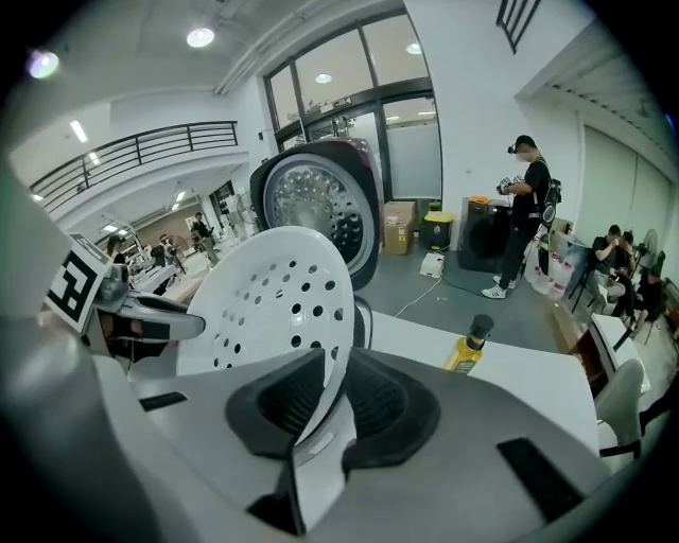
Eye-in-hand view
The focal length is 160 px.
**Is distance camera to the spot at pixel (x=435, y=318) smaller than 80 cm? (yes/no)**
no

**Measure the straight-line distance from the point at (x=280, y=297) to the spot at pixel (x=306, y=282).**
3.4 cm

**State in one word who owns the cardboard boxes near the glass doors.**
Unknown

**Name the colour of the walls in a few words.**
Mostly white.

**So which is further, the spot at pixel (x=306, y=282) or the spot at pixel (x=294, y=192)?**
the spot at pixel (x=294, y=192)

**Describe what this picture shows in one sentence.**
A fisheye view from a gripper shows its jaws holding a white piece with round holes above a white table, with several people in a large indoor room behind.

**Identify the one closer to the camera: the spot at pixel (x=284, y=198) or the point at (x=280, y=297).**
the point at (x=280, y=297)

